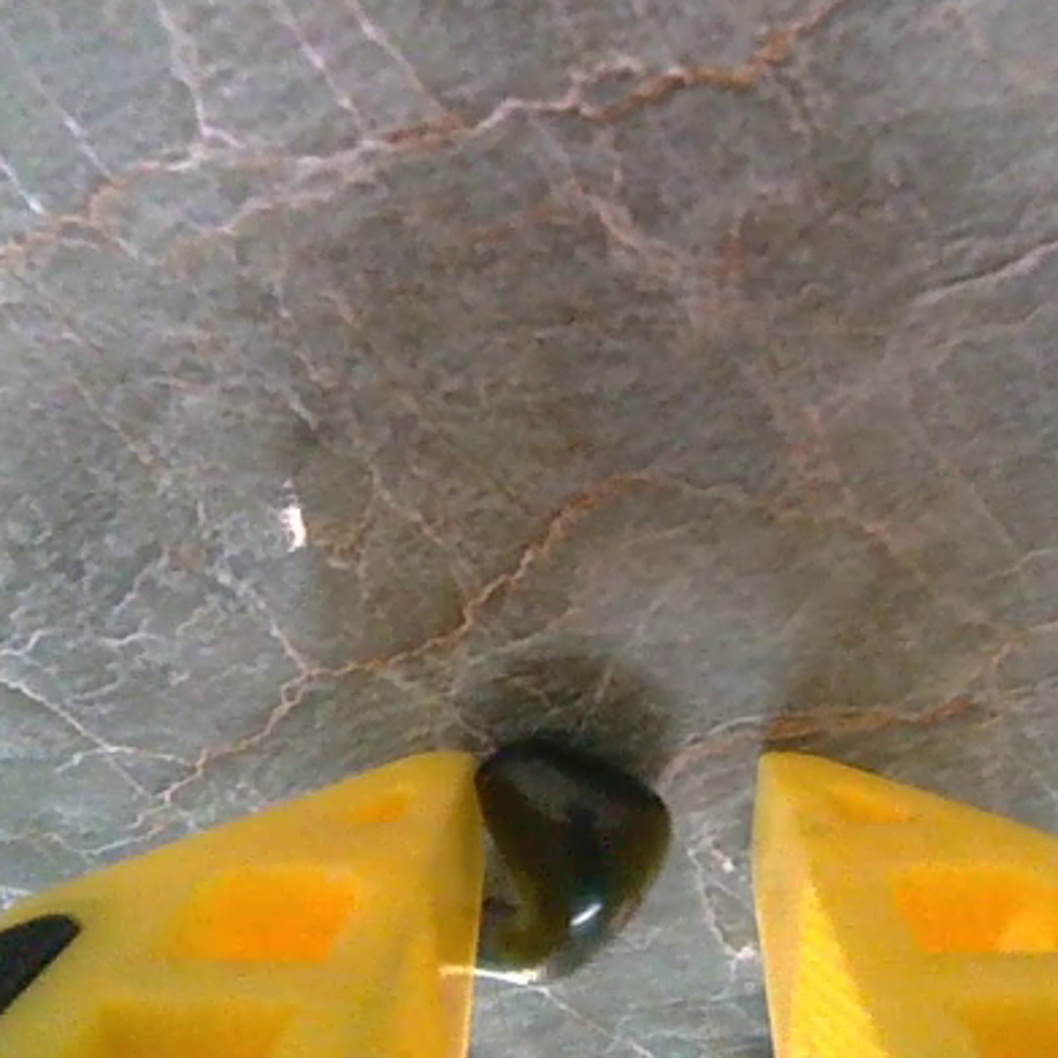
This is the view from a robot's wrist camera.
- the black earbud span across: 1.4cm
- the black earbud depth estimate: 8.6cm
